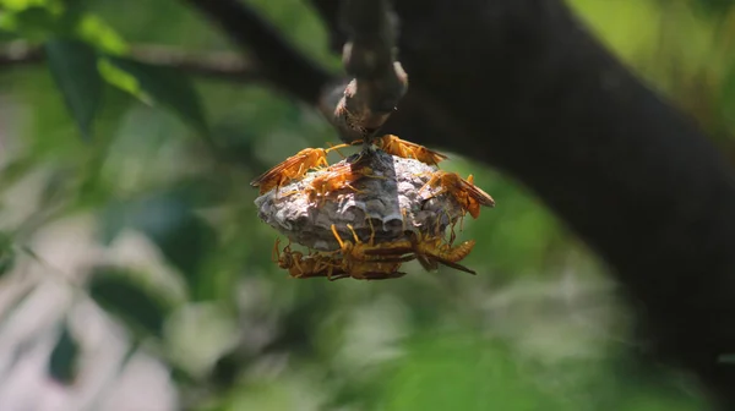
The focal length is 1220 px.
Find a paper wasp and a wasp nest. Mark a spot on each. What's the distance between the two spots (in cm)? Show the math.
Paper wasp: pixel (293, 168), depth ≈ 30.0 cm
Wasp nest: pixel (368, 212), depth ≈ 27.5 cm
Difference across the image ≈ 2.1 cm
Depth difference = 30.0 - 27.5 = 2.5 cm
Distance = sqrt(difference across the image^2 + depth difference^2) = sqrt(2.1^2 + 2.5^2) = 3.3 cm
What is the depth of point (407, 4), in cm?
44.8
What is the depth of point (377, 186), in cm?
28.1
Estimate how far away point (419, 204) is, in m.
0.283
